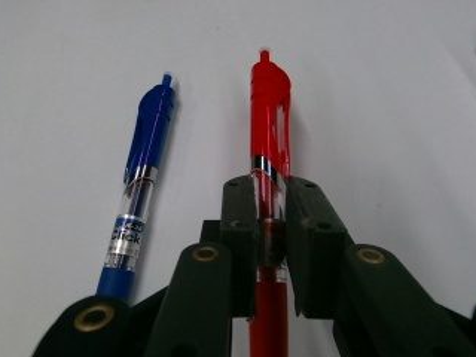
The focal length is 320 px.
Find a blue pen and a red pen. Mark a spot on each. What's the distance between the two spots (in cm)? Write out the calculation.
Blue pen: at (152, 122), depth ≈ 14.6 cm
Red pen: at (269, 98), depth ≈ 11.0 cm
Gap across the image ≈ 4.9 cm
Depth gap = 14.6 − 11.0 = 3.6 cm
Straight-line distance = √(gap across the image² + depth gap²) = √(4.9² + 3.6²) = 6.1 cm
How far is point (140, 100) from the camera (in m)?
0.16
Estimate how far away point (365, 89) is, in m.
0.16
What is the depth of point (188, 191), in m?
0.14
